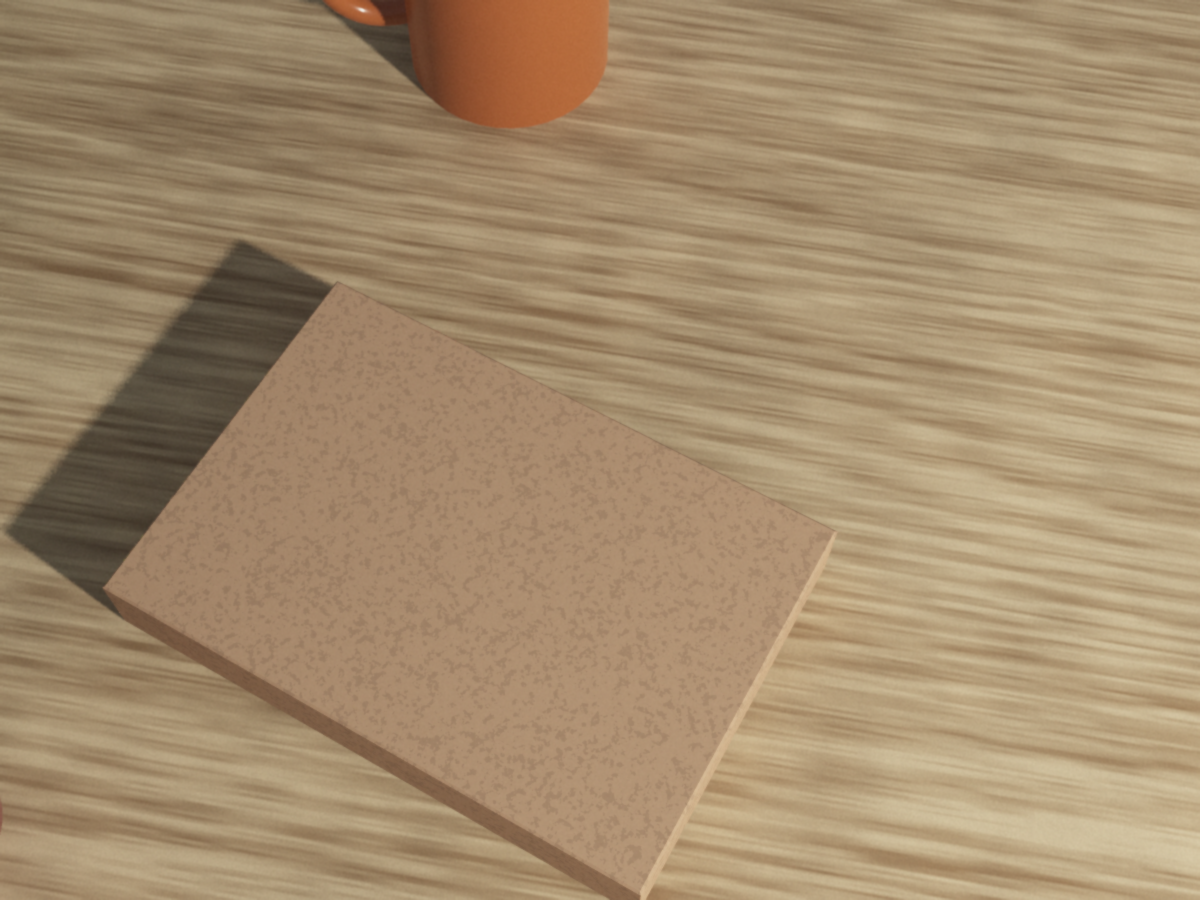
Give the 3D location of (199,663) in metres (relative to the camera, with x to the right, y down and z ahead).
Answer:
(-0.131, 0.070, 0.516)

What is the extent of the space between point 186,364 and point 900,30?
1.039 feet

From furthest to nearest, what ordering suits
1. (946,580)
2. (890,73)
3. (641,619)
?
1. (890,73)
2. (946,580)
3. (641,619)

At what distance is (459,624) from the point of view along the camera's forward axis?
1.616 feet

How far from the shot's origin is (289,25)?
2.108ft

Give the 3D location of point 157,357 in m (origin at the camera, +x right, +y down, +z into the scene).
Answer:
(-0.160, -0.033, 0.570)

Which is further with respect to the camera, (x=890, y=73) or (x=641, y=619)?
(x=890, y=73)

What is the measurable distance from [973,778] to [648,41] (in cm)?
32.0

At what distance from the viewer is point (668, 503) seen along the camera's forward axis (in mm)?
513

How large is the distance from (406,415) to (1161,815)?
0.275m

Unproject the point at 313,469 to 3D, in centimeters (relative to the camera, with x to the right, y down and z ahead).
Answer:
(-9.4, 0.6, 51.6)

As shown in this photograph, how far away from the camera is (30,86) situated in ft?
2.053

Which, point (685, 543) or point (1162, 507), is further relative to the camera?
point (1162, 507)

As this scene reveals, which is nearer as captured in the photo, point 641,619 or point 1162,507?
point 641,619

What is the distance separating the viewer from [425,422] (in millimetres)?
525

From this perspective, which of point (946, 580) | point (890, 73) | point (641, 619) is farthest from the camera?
point (890, 73)

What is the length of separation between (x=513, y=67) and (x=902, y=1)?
0.176 m

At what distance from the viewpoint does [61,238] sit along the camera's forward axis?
1.946 ft

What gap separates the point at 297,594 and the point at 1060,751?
0.250 meters

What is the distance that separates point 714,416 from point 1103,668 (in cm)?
15.7

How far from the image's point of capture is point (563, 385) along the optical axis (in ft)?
1.862

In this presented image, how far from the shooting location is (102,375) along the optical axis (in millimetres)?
566

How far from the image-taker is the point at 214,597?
495 millimetres
